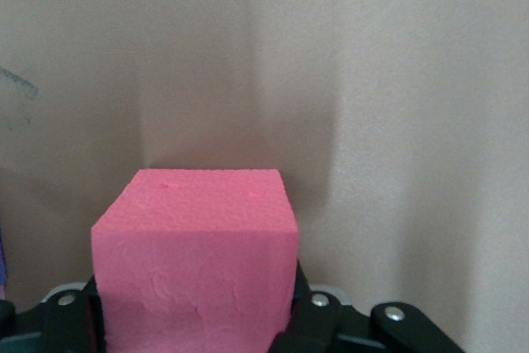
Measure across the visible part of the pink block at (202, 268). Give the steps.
Real size ≈ 5.8 cm
Opposite edges: (95, 268), (295, 268)
Apparent size = 295 - 95 = 200 px
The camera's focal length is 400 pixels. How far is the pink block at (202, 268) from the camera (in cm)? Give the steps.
Depth = focal length × real size / apparent size = 400 × 5.8 / 200 = 11.6 cm
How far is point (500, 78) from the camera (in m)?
0.15
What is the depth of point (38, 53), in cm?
16.3
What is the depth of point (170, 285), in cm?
11.3
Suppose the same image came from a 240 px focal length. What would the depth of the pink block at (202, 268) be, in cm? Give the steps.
Depth = focal length × real size / apparent size = 240 × 5.8 / 200 = 7.0 cm
